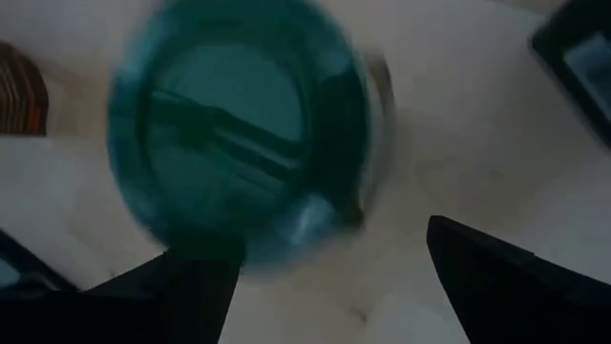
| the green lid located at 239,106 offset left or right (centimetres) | left by 2.9 |
